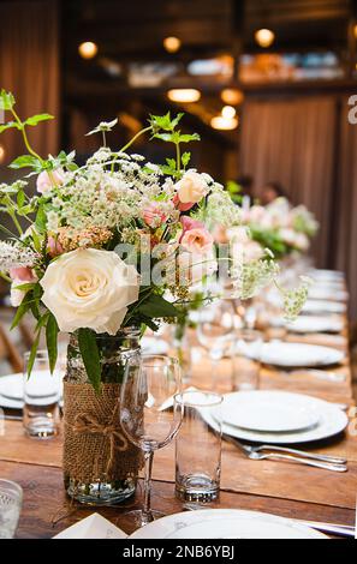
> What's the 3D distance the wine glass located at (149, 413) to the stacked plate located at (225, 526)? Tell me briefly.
Approximately 14.1 centimeters.
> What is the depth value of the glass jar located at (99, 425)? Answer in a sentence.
I'd estimate 111.2 centimeters.
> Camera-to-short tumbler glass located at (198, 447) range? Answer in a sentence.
It's 114.3 centimeters away.
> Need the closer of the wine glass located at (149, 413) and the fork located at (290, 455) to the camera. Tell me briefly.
Should be the wine glass.
